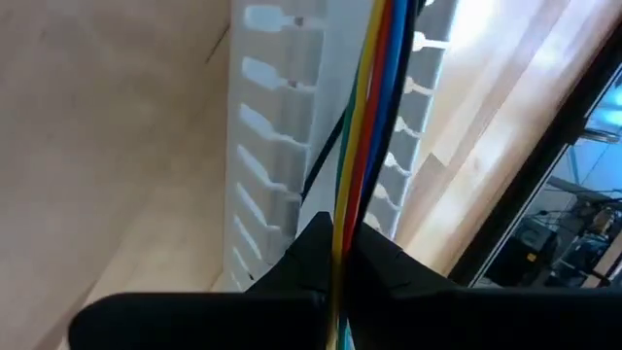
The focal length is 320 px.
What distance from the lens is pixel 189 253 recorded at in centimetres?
12.6

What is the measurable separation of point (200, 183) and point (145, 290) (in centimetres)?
5.2

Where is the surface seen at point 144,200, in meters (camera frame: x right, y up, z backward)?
(-0.056, -0.008, -0.105)

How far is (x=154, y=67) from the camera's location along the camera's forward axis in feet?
0.282

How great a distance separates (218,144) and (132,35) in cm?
4.1

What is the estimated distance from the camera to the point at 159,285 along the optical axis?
0.126m

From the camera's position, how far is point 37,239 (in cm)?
9.3

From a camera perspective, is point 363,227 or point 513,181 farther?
point 513,181

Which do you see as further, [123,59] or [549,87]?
[549,87]

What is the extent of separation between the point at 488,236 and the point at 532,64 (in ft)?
0.555

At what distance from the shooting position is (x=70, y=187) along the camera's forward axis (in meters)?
0.090

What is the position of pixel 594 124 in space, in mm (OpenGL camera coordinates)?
(254, 45, -279)

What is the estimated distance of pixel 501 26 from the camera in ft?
0.530

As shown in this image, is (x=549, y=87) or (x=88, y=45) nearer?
(x=88, y=45)

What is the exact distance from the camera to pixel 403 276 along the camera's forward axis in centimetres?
6.3

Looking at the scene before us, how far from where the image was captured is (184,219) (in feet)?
0.383

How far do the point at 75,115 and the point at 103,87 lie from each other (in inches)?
0.41
